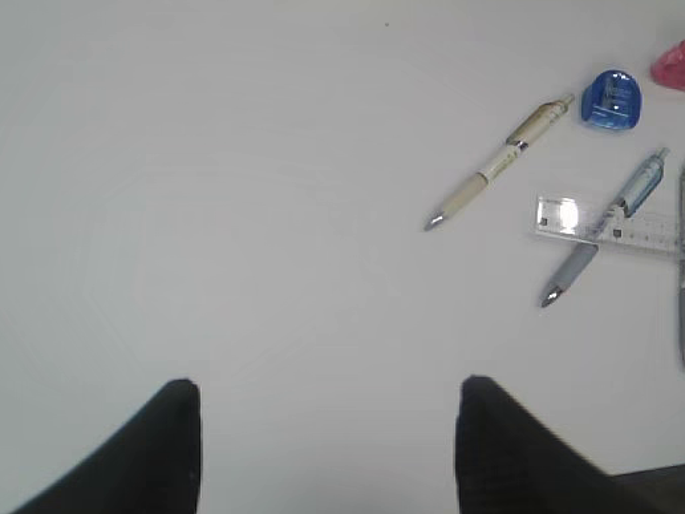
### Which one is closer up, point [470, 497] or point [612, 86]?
point [470, 497]

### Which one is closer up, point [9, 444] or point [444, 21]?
point [9, 444]

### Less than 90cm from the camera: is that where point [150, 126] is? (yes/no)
yes

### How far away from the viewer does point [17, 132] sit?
44.1cm

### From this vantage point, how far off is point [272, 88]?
46.5cm

